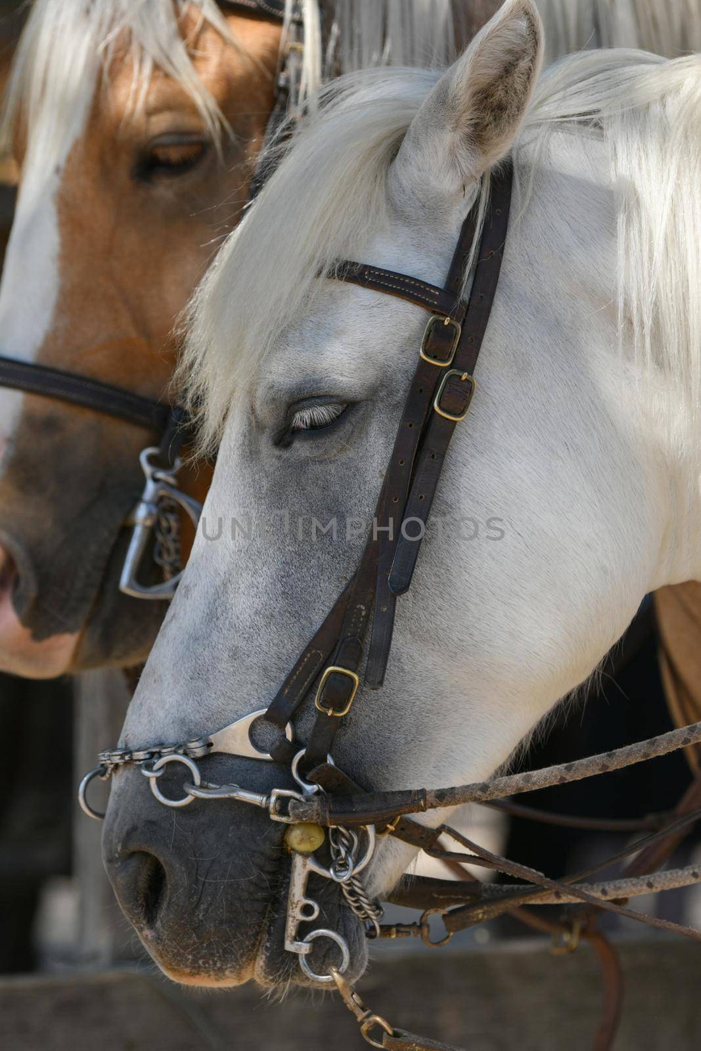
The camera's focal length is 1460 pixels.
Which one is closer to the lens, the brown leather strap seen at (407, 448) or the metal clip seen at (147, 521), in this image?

the brown leather strap

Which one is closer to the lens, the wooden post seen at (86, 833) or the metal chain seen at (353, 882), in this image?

the metal chain

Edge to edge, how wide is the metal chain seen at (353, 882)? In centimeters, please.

approximately 1.4 centimeters

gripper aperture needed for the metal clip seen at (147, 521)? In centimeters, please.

approximately 5.5 centimeters

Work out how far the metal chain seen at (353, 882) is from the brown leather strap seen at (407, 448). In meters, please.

approximately 0.272 meters

